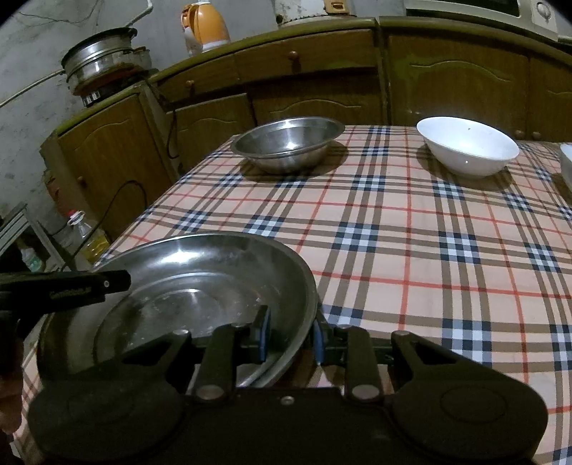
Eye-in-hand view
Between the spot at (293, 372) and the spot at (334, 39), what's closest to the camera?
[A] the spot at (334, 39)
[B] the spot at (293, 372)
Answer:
B
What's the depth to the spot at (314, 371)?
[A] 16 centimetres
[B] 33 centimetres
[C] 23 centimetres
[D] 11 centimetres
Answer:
A
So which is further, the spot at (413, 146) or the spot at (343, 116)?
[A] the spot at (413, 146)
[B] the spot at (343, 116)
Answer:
B
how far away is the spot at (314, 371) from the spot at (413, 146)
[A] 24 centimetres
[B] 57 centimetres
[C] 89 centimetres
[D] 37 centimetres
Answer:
D
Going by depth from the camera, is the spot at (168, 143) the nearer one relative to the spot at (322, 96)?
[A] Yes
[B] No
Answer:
B
